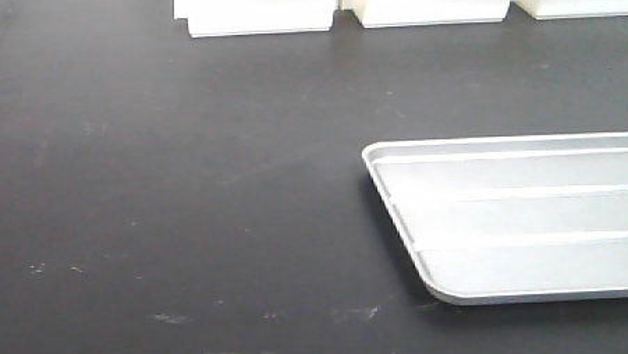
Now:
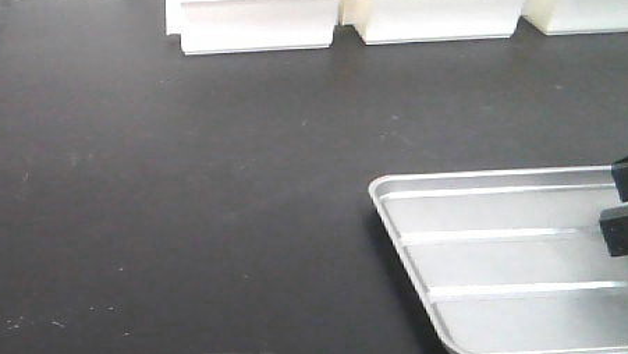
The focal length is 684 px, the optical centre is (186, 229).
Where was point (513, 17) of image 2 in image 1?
[504, 2]
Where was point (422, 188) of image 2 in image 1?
[412, 154]
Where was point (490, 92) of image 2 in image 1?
[481, 71]
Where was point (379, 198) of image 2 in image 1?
[371, 162]
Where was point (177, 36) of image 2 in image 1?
[184, 20]
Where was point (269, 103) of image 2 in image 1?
[271, 81]
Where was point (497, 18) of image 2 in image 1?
[490, 3]
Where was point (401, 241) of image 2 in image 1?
[391, 200]
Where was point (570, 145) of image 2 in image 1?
[553, 117]
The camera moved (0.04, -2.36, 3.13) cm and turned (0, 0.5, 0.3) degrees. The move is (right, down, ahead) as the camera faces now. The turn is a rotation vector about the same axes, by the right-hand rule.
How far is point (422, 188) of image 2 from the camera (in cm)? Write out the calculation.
In image 1: (412, 154)
Lens distortion: small
With the camera's turn undone = (412, 154) rotated by (0, -0.5, -0.3) degrees = (405, 153)
Parallax in y = 153 - 188 = -35 px
Pixels from centre = 153 - 229 = -76 px
Depth = (focal length × move down - pixels from centre × move ahead) / parallax = (684 × (-2.36) - (-76) × 3.13) / (-35) = (-1614.24 - (-237.88)) / (-35) = -1376.36 / (-35) = 39.3 cm
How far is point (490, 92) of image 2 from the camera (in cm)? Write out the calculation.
In image 1: (481, 71)
Lens distortion: small
With the camera's turn undone = (481, 71) rotated by (0, -0.5, -0.3) degrees = (473, 70)
Parallax in y = 70 - 92 = -22 px
Pixels from centre = 70 - 229 = -159 px
Depth = (focal length × move down - pixels from centre × move ahead) / parallax = (684 × (-2.36) - (-159) × 3.13) / (-22) = (-1614.24 - (-497.67)) / (-22) = -1116.57 / (-22) = 50.8 cm
